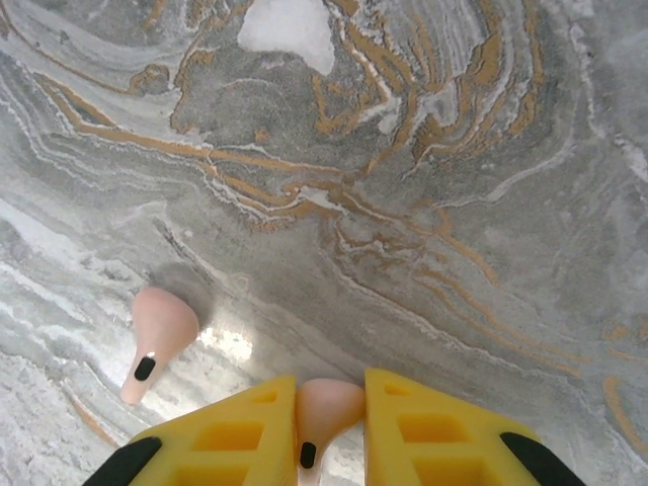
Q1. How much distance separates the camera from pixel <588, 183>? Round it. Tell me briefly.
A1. About 8 centimetres.

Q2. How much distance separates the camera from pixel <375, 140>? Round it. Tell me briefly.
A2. About 9 centimetres.

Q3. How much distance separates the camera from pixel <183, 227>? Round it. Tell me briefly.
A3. About 9 centimetres.

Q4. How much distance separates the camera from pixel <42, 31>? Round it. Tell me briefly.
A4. About 9 centimetres.

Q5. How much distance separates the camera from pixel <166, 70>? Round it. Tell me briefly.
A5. About 9 centimetres.

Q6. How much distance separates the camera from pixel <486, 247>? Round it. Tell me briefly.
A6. About 9 centimetres.

